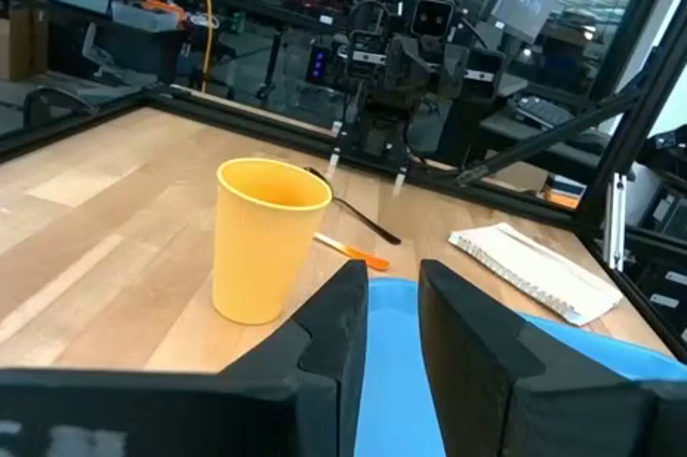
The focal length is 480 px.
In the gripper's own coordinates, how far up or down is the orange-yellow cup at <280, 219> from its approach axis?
down 6.9 centimeters
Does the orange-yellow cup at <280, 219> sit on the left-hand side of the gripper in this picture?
yes
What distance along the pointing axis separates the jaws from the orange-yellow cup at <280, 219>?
20.3 centimeters
